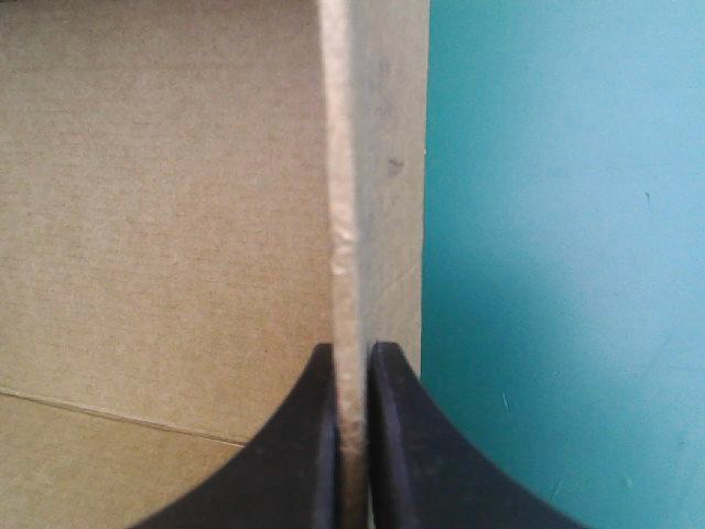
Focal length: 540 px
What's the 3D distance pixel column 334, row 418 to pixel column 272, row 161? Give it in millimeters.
101
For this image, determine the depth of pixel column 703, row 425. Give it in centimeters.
30.4
